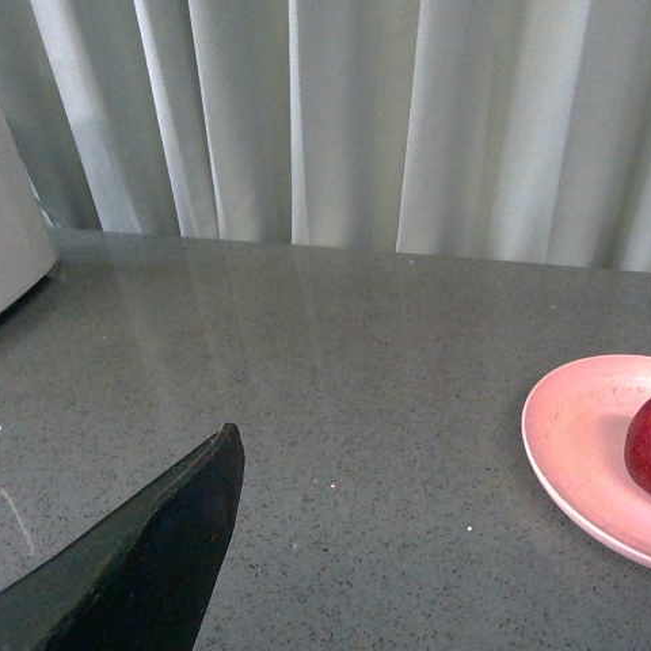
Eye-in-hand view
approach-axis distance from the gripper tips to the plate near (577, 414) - 29.3 centimeters
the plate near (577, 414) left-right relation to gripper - right
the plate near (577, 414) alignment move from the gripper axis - right by 14.0 centimeters / down by 22.6 centimeters
